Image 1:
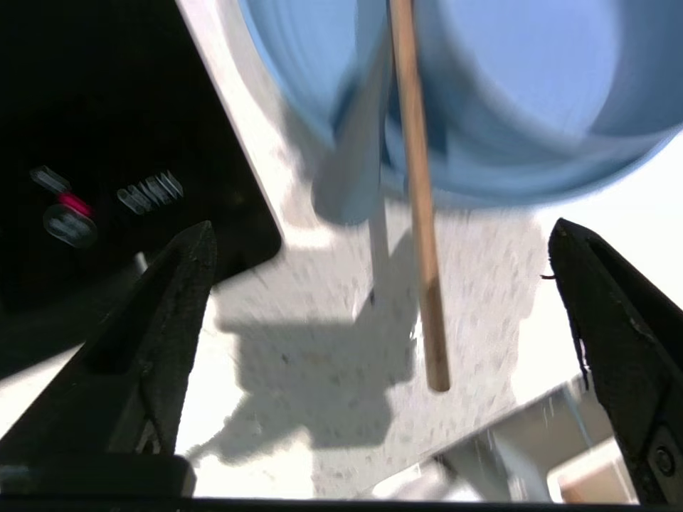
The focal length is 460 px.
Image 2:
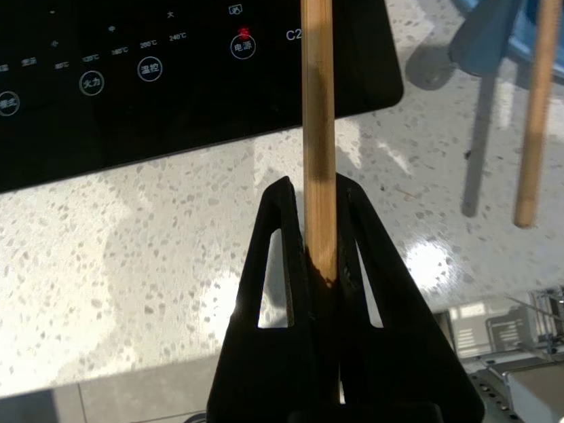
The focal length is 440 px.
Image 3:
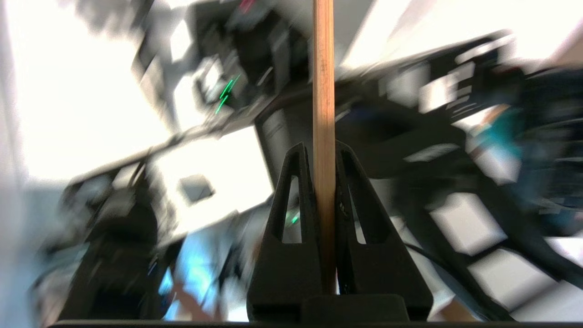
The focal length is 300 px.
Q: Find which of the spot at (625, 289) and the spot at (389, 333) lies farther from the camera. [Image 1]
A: the spot at (389, 333)
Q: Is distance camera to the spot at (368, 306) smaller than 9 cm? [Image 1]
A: no
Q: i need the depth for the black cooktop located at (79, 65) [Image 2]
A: 22.1 cm
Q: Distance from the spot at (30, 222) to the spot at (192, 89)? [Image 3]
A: 80.5 cm
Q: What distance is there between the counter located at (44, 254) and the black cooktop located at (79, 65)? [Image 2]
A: 9.9 cm
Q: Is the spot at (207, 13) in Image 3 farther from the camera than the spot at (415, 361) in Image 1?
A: yes
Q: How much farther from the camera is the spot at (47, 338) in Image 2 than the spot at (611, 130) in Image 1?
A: 3.7 cm
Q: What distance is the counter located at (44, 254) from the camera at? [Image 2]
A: 22.2 cm
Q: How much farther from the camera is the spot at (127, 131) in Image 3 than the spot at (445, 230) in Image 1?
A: 74.7 cm
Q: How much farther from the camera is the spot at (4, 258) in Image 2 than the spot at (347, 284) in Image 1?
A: 3.5 cm
